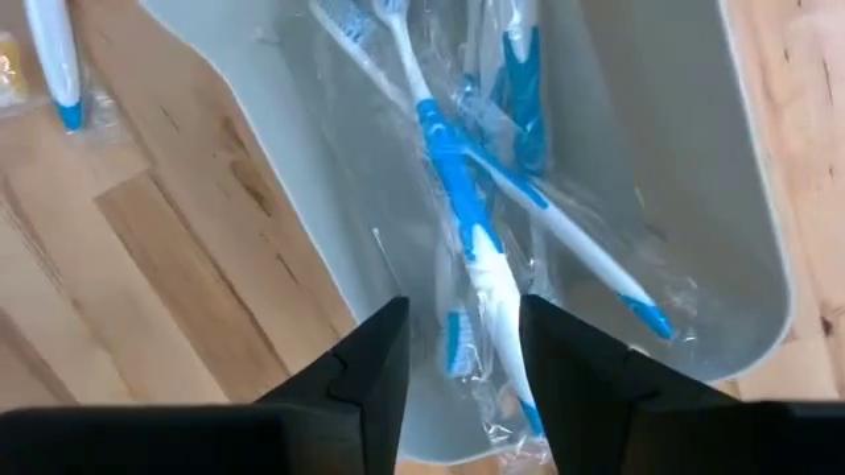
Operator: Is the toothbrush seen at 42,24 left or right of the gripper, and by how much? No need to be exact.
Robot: 182 mm left
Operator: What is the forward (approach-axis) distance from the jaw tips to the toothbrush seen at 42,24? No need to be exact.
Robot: About 112 mm
